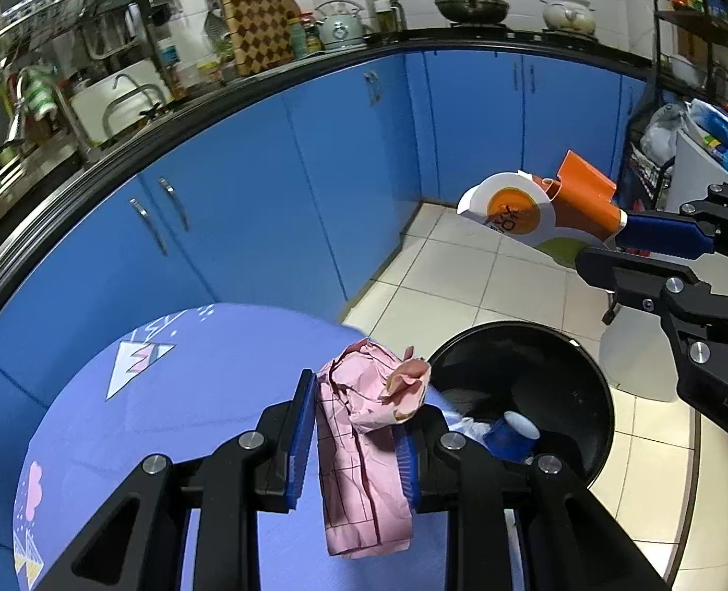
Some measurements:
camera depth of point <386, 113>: 97.5 cm.
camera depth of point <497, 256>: 117.7 cm.
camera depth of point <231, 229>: 58.5 cm.
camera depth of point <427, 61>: 96.9 cm.
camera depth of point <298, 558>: 15.6 cm.
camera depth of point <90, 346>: 36.1 cm.
